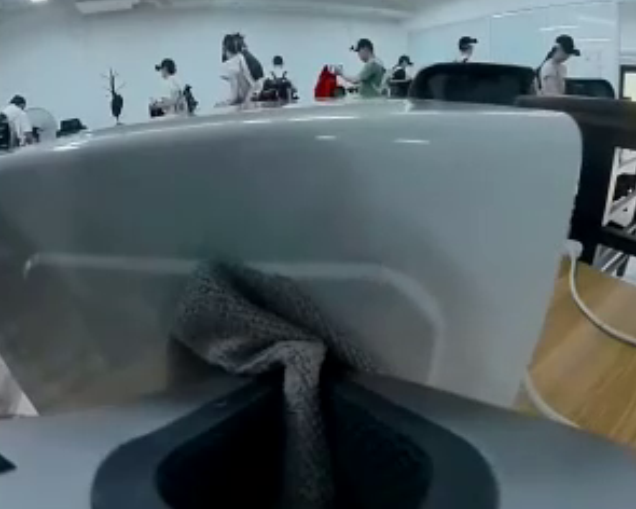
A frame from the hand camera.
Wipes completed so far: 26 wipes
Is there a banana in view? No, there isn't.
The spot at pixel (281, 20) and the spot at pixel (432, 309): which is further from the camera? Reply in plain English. Of the spot at pixel (281, 20) and the spot at pixel (432, 309), the one farther from the camera is the spot at pixel (281, 20).
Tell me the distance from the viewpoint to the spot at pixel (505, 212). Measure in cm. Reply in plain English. From where the picture was taken, the spot at pixel (505, 212) is about 9.7 cm away.
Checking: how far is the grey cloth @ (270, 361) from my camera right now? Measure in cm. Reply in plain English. The estimated depth of the grey cloth @ (270, 361) from the camera is 10.3 cm.
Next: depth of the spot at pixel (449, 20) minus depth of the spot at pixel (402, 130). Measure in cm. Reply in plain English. The extra depth of the spot at pixel (449, 20) over the spot at pixel (402, 130) is 410.0 cm.
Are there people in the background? Yes, several people are in the background.
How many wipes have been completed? 26 wipes have been completed so far.
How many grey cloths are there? Just one.
